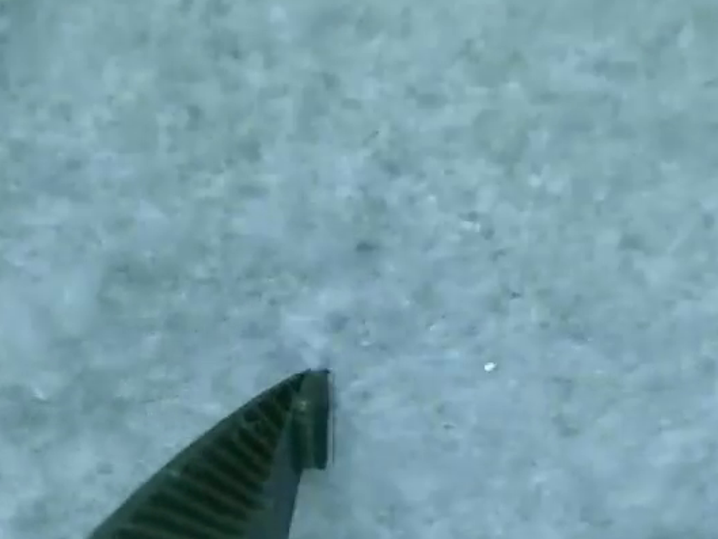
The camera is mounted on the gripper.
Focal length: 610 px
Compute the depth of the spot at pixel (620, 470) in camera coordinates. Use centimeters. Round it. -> 12 cm
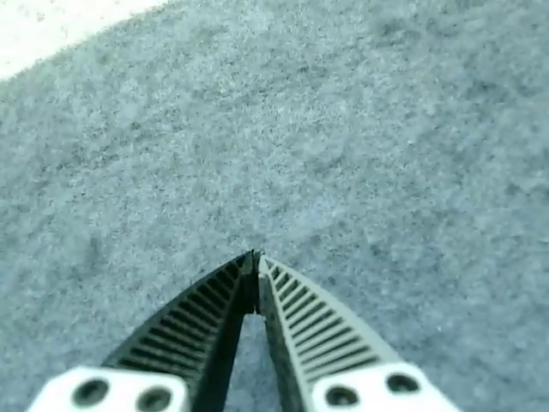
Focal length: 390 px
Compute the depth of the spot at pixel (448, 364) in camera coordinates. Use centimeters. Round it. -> 12 cm
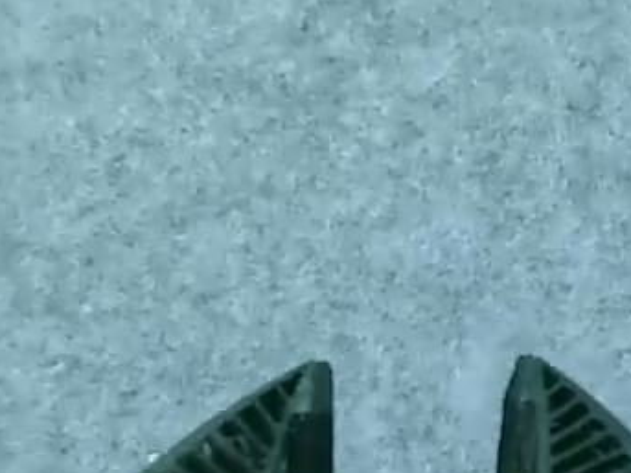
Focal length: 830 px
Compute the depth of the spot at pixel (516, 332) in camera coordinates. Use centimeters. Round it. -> 18 cm
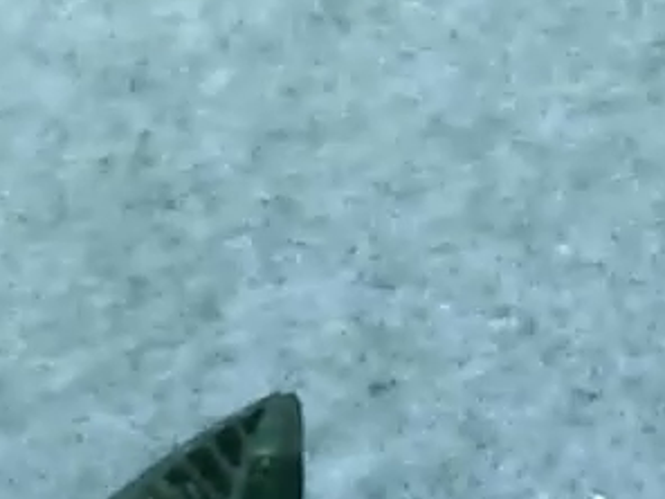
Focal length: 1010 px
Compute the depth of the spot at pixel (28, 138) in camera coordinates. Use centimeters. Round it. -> 14 cm
